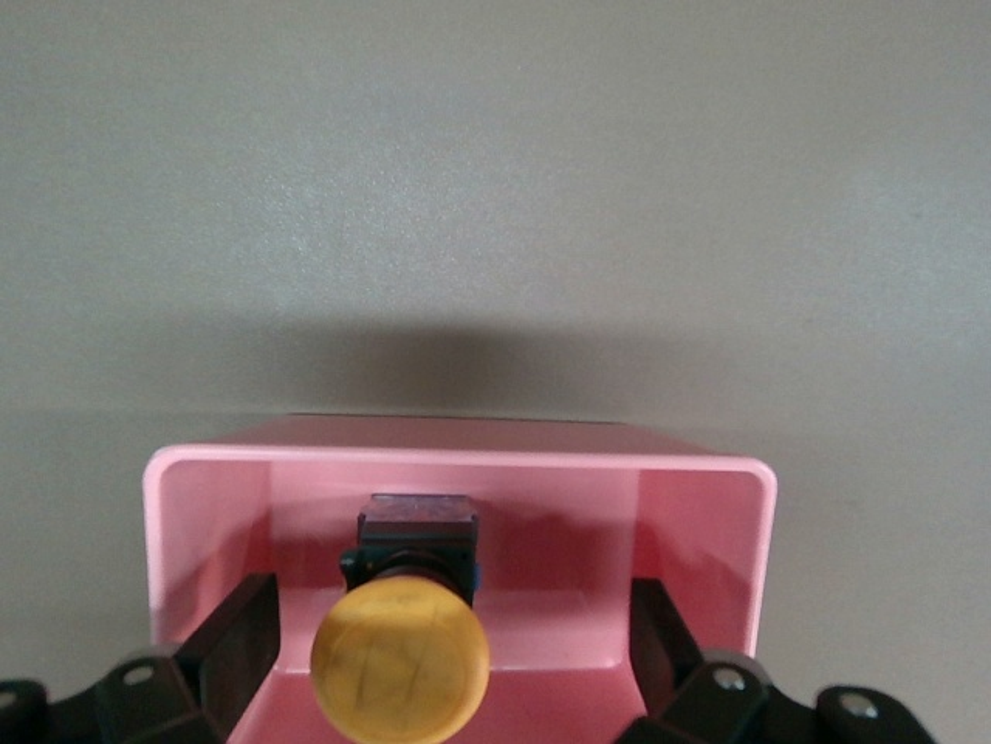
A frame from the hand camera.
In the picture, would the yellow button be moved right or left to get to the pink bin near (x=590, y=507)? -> right
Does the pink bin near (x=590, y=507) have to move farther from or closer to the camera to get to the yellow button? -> closer
